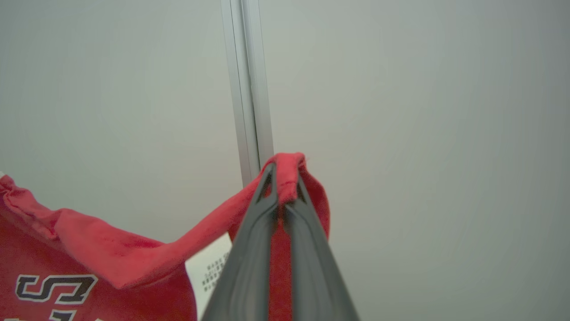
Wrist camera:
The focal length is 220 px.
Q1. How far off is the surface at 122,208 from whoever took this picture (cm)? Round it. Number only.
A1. 48

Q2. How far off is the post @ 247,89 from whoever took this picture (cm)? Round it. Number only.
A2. 41

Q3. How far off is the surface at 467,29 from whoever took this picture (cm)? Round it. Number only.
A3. 33

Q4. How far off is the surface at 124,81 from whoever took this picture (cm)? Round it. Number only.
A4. 45

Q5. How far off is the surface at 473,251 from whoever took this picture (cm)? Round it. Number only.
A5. 37

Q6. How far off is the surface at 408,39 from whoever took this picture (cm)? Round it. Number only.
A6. 35

